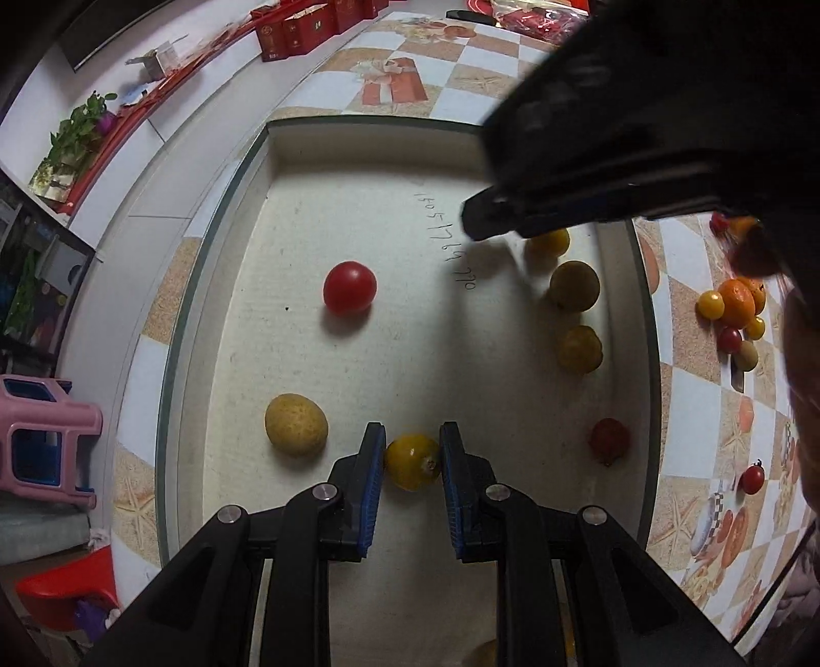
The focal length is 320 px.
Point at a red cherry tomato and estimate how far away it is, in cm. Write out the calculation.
Pixel: (348, 290)
Edge pixels: (323, 288), (376, 288)
Size in pixels = 376 - 323 = 53 px
Real size: about 2.2 cm
Distance from the camera = focal length * real size / size in pixels = 320 * 2.2 / 53 = 13.3 cm
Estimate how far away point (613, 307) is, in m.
0.143
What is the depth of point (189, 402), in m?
0.117
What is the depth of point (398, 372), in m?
0.135
